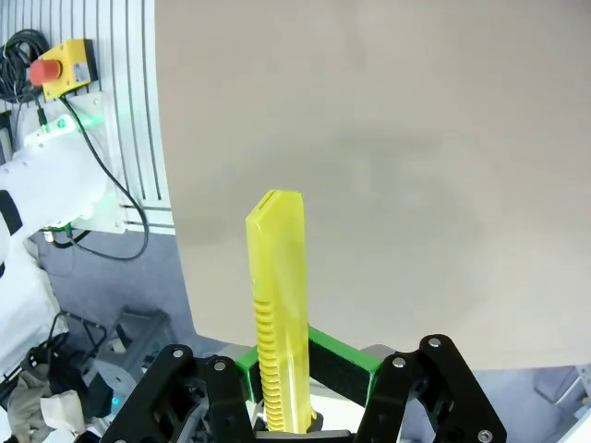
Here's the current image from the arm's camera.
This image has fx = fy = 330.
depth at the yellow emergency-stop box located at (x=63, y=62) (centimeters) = 35.5
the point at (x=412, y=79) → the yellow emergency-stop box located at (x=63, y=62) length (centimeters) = 46.0
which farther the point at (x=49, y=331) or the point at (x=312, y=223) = point at (x=49, y=331)
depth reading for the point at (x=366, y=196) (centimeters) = 28.7
